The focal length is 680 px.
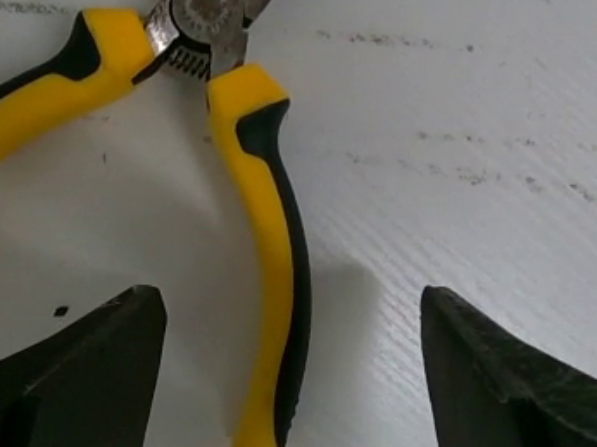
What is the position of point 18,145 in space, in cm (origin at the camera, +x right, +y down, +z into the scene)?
(-6.1, -1.7, 14.7)

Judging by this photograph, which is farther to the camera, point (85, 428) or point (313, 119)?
point (313, 119)

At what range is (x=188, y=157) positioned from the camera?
0.157 metres

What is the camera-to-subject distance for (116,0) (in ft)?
0.505

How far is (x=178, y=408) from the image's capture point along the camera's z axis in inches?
6.16

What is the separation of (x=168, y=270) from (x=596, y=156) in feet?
0.373

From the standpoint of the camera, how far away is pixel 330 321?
163 mm

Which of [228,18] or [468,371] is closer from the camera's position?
[468,371]

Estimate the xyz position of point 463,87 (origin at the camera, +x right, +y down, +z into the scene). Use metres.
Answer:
(0.041, -0.034, 0.169)

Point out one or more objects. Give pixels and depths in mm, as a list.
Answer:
- white counter (534, 233): 172 mm

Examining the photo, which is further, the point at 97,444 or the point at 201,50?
the point at 201,50

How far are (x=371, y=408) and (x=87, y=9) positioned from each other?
0.376ft

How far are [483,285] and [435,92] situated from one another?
0.050 metres

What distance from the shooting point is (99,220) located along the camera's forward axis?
154 millimetres

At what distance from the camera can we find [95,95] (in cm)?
14.3

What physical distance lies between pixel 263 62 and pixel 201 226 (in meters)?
0.041

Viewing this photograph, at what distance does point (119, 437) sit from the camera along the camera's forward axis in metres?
0.122

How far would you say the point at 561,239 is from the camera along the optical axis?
0.570 ft
